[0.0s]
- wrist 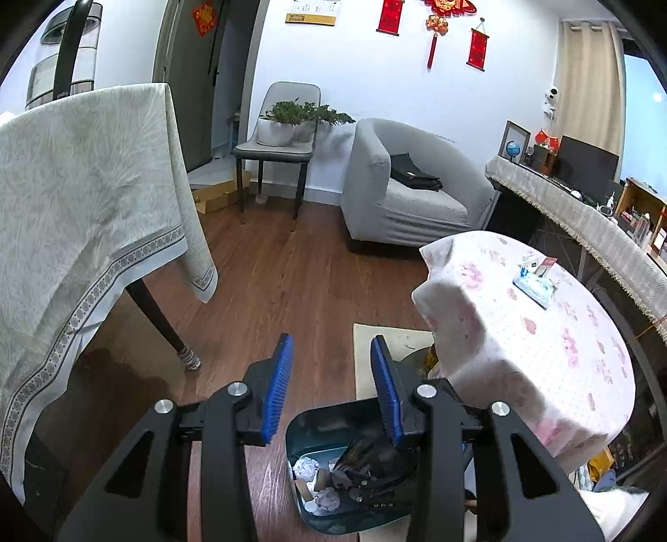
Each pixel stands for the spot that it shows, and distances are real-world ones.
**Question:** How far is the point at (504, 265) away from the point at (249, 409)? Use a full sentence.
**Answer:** The straight-line distance between the point at (504, 265) and the point at (249, 409) is 44.9 cm.

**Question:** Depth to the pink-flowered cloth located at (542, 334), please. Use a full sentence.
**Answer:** From the viewpoint of this photo, the pink-flowered cloth located at (542, 334) is 24.2 cm away.

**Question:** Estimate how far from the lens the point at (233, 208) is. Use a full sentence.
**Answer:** From the viewpoint of this photo, the point at (233, 208) is 150.3 cm away.

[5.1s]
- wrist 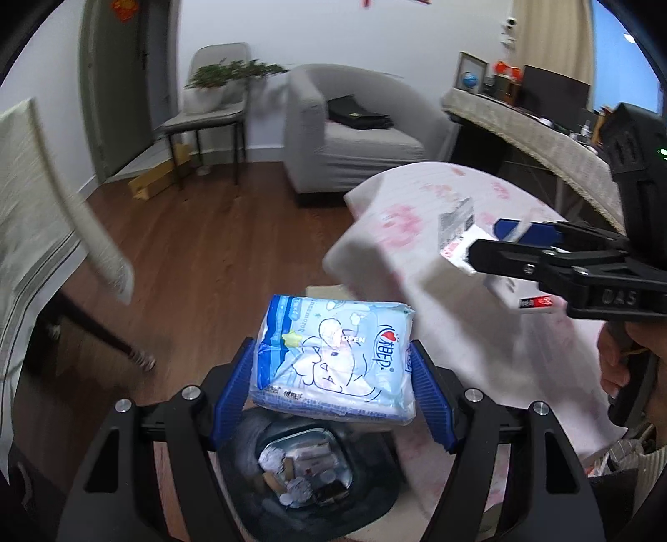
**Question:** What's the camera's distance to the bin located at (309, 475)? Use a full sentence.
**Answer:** The bin located at (309, 475) appears at a camera distance of 44.3 cm.

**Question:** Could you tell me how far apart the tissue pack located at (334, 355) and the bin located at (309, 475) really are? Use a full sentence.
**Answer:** The distance from the tissue pack located at (334, 355) to the bin located at (309, 475) is 53.6 cm.

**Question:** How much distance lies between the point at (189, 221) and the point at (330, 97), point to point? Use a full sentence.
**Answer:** Measured in 3D, the distance from the point at (189, 221) to the point at (330, 97) is 99.4 cm.

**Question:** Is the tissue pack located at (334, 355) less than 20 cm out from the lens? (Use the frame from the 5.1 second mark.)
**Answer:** Yes.

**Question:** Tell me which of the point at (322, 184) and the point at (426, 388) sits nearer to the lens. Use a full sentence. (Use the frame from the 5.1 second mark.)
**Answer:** Looking at the point at (322, 184) and the point at (426, 388), the camera sits closer to the point at (426, 388).

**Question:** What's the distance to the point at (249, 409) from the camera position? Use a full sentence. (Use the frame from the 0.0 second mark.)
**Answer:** Measured from the camera, the point at (249, 409) is 6.9 cm away.

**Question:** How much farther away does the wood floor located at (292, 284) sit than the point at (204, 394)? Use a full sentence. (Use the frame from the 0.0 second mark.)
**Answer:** How much farther the wood floor located at (292, 284) is than the point at (204, 394) from the camera: 43.6 cm.

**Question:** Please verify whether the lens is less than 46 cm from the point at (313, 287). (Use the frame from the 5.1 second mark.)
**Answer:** No.

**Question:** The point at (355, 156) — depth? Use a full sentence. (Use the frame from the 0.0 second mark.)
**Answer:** As far as I can tell, the point at (355, 156) is 116.3 cm from the camera.

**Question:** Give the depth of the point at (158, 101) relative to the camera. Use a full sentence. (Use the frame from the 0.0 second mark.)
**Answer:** From where the picture was taken, the point at (158, 101) is about 23.4 cm away.

